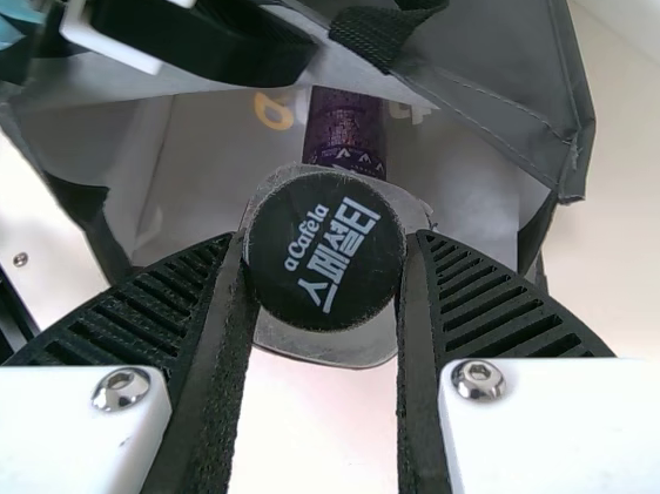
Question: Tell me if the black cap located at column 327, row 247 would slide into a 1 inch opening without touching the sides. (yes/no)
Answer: no

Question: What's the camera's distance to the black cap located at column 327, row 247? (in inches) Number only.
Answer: 4

